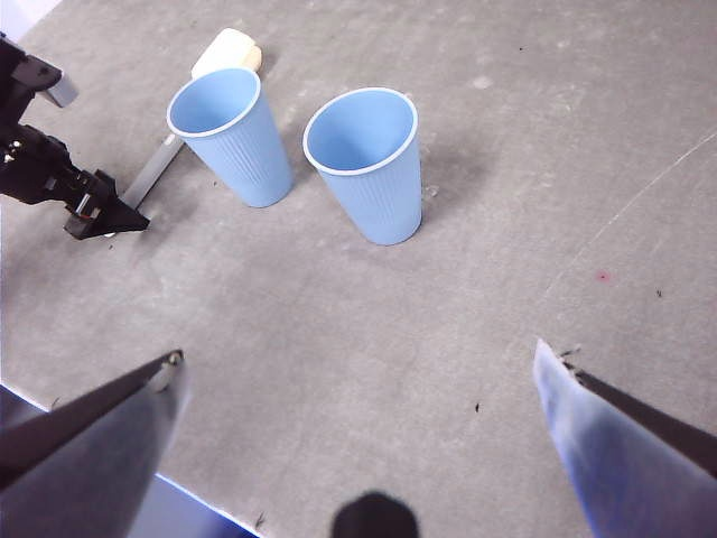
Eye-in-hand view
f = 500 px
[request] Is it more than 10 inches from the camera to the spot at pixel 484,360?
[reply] yes
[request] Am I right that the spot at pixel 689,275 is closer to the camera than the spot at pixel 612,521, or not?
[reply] no
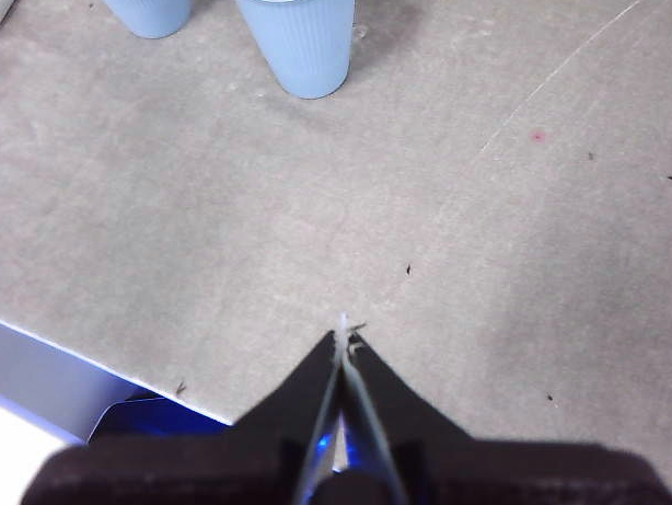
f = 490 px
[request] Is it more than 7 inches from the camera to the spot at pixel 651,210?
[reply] yes
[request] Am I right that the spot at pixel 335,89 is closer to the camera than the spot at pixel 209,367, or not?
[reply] no
